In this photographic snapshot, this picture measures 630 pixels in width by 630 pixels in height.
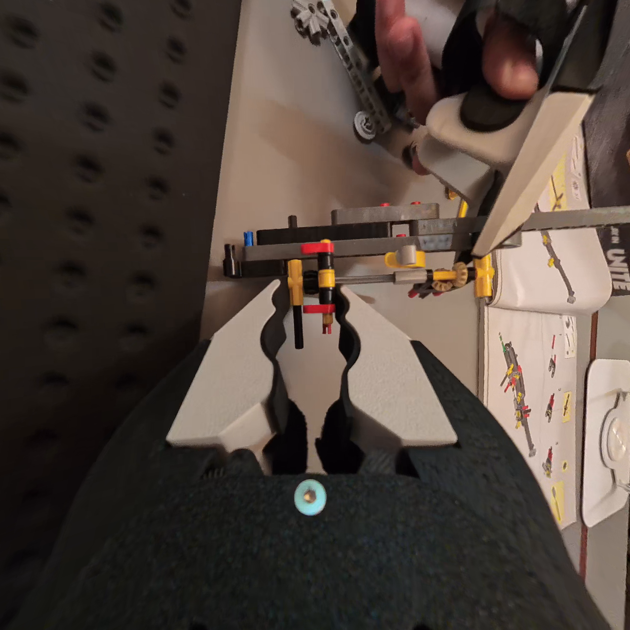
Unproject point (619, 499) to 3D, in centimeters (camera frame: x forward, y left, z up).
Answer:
(40.2, -46.3, -28.1)

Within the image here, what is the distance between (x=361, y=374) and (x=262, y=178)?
13.5cm

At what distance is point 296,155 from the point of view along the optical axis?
6.66 inches

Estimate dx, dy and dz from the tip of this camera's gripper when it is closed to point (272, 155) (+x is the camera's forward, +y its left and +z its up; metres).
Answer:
(0.010, 0.025, 0.083)

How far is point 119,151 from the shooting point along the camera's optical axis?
0.110 meters

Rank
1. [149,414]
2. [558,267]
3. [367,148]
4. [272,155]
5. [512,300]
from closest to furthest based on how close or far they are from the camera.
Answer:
[149,414]
[272,155]
[367,148]
[512,300]
[558,267]

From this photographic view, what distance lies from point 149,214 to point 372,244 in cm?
10.3

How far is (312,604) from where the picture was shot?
0.038 meters

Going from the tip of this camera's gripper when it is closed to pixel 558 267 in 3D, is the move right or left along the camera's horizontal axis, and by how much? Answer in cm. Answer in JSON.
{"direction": "right", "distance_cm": 26.7}

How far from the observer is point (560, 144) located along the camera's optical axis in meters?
0.104

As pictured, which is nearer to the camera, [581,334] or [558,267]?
[558,267]

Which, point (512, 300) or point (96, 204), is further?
point (512, 300)

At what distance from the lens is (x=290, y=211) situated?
0.167 meters

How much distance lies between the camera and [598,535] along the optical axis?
377mm

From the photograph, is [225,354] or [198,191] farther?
[198,191]

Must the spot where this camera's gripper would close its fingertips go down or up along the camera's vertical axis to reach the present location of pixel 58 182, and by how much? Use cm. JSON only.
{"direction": "up", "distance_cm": 3.6}

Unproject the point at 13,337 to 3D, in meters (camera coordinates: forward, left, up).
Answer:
(0.096, 0.110, -0.008)

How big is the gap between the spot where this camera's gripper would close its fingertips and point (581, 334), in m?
0.410

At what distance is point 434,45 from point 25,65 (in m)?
0.184

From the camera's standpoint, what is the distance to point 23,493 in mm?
97

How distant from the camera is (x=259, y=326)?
100mm

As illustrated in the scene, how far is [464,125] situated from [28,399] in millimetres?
215

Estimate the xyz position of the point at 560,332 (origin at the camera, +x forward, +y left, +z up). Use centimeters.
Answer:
(31.7, -29.4, -2.1)

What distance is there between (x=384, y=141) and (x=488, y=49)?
0.304 feet

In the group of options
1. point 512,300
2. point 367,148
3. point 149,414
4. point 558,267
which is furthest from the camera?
point 558,267

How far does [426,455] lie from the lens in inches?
2.37

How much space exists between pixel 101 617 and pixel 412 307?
0.707ft
